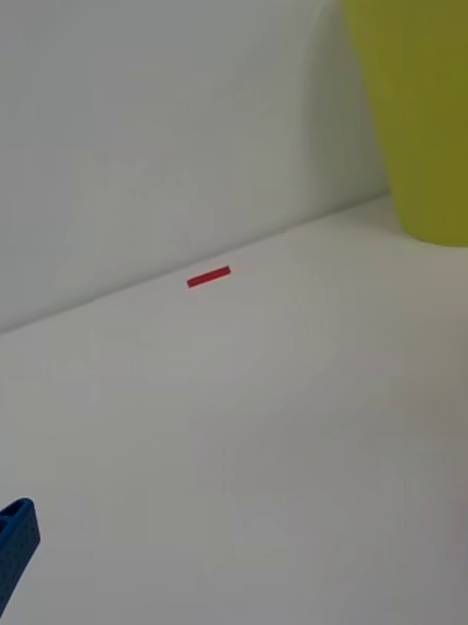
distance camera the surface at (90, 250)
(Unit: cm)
The surface at (90, 250) sits about 61.0 centimeters away.
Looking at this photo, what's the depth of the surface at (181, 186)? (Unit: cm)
It's roughly 59.1 centimeters from the lens.
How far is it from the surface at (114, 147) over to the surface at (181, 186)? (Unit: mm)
73 millimeters or so.
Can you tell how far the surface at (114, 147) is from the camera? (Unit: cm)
Depth: 56.1 centimeters.
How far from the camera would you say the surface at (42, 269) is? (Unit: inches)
About 24.1 inches.
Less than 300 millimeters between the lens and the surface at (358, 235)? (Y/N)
N
